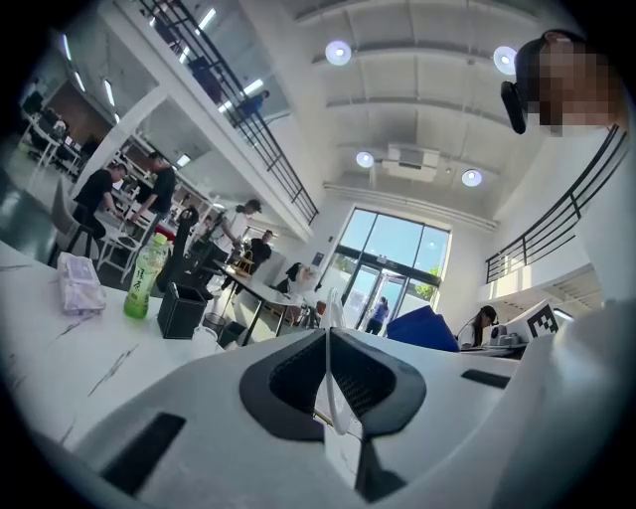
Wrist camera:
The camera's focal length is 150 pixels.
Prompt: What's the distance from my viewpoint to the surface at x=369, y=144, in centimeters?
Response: 442.1 cm

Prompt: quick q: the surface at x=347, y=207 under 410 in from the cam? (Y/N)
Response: Y

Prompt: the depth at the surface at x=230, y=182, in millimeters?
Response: 3512 mm

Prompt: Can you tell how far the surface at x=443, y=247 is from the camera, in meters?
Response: 4.097 m

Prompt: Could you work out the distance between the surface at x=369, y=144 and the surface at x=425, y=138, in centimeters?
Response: 188.0 cm

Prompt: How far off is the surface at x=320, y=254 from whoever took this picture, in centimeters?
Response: 492.8 cm

